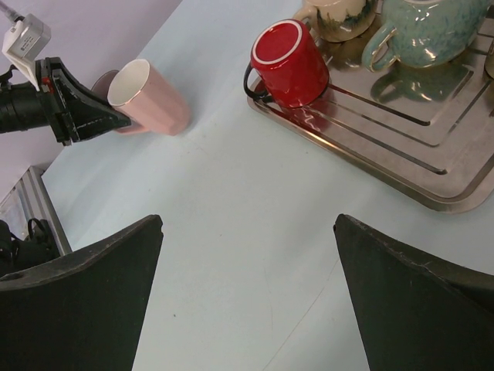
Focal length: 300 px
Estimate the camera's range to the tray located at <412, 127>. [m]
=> 0.353 m, roughly.
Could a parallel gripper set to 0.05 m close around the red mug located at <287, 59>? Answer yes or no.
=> No.
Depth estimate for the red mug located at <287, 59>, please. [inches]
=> The red mug located at <287, 59> sits about 14.6 in away.
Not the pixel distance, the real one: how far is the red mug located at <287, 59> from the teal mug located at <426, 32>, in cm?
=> Approximately 15.1 cm.
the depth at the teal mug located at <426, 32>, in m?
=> It's 0.316 m away.
